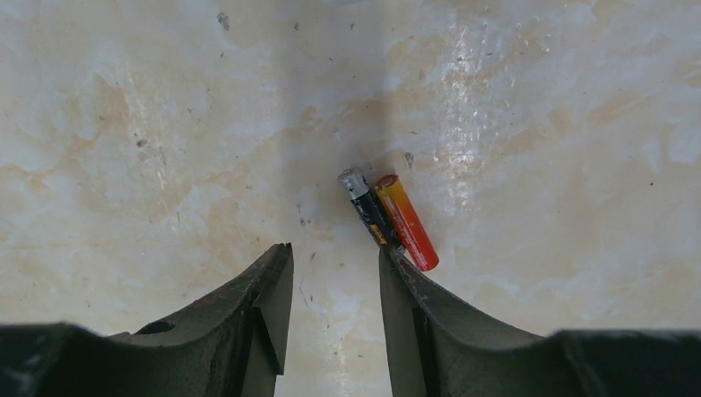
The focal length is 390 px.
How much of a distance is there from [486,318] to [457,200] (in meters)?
0.084

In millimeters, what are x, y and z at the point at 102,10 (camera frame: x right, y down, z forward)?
(-88, -67, 134)

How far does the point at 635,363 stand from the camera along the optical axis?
0.108 feet

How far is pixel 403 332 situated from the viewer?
94 millimetres

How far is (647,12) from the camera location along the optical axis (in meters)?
0.130

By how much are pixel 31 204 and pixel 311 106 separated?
0.134 meters

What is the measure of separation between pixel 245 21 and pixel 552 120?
0.387ft

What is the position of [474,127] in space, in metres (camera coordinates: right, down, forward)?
(0.047, -0.027, 0.148)

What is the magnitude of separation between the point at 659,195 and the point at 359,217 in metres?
0.122

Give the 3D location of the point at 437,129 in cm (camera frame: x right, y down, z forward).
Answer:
(3.3, -2.6, 14.9)

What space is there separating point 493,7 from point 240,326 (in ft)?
0.414

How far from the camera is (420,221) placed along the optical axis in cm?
16.5

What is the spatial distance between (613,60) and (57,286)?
25.9cm

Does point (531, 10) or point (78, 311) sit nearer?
point (531, 10)

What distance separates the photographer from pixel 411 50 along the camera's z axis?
13.7cm

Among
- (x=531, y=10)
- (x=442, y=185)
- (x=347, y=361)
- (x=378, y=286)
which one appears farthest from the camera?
(x=347, y=361)

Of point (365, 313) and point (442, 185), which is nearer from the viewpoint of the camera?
point (442, 185)

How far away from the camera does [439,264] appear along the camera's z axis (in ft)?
0.572

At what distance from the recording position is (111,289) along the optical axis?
0.186 m

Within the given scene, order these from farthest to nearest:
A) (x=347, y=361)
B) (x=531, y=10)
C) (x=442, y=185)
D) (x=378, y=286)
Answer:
(x=347, y=361)
(x=378, y=286)
(x=442, y=185)
(x=531, y=10)

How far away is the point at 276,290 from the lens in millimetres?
112

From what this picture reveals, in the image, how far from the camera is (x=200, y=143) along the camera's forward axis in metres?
0.154

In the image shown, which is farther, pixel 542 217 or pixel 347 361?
pixel 347 361
